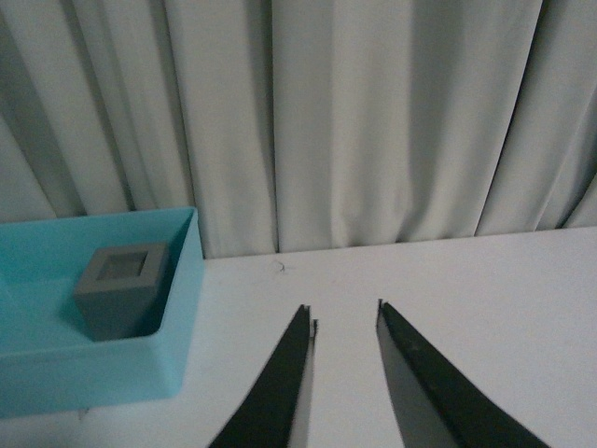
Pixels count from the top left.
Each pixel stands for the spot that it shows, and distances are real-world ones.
Query: Kindly provide the distance between pixel 367,46 and pixel 188,199.
Result: Roughly 0.306 m.
Query: Kindly provide the distance between pixel 259,408 and pixel 103,273.
Result: Roughly 0.435 m.
Query: Kindly provide the distance between pixel 322,270 and pixel 322,157.
Result: Roughly 0.170 m.
Query: Estimate the distance from the camera to pixel 103,273.
Result: Roughly 0.436 m.
Query: How much farther from the camera is pixel 495,265 than pixel 259,408?
Result: Roughly 0.484 m.
Query: From where this photo was taken, how far away is pixel 367,46?
Result: Roughly 0.427 m.
Query: Give me the range from the camera to pixel 188,199.
Result: Roughly 0.524 m.
Query: In this picture, how far from the camera is pixel 322,270?
Result: Roughly 0.558 m.
